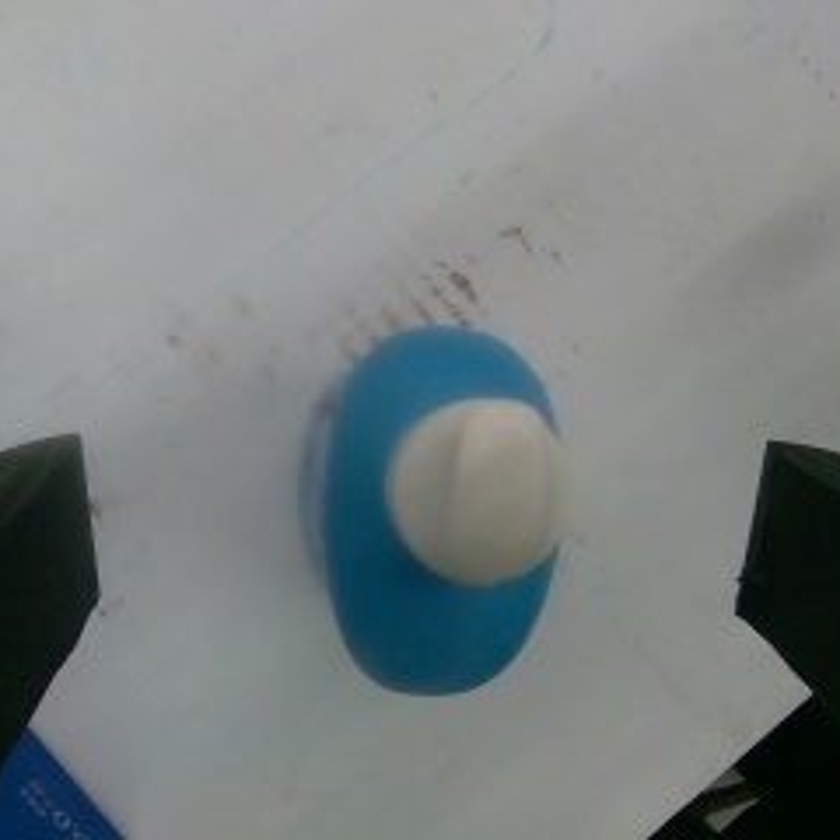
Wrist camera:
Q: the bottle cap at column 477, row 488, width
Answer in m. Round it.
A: 0.03m
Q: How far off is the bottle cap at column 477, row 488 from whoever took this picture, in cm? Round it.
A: 12cm
